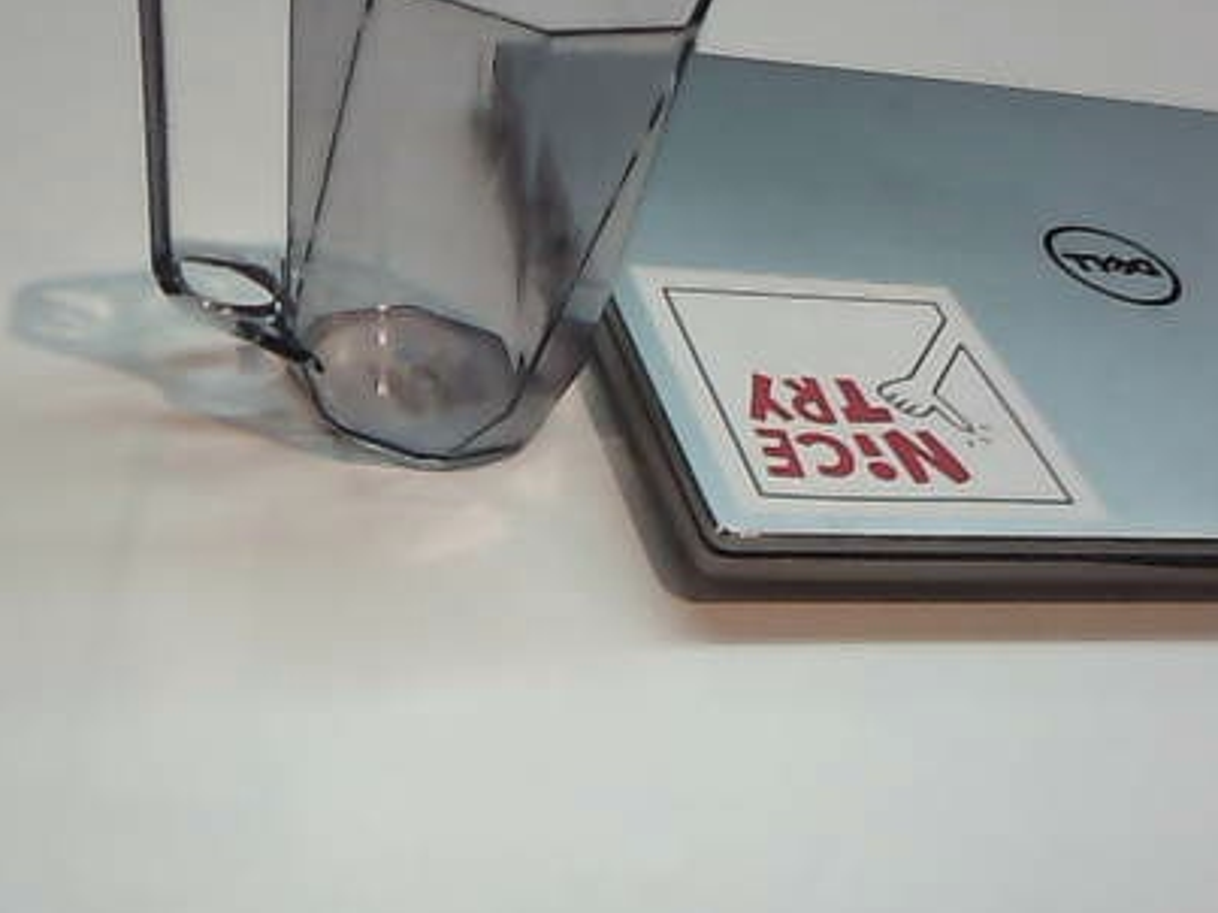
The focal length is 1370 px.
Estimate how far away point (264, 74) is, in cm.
42.4
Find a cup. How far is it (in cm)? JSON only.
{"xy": [430, 164], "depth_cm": 25.1}
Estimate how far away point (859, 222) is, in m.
0.384
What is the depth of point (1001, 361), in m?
0.345
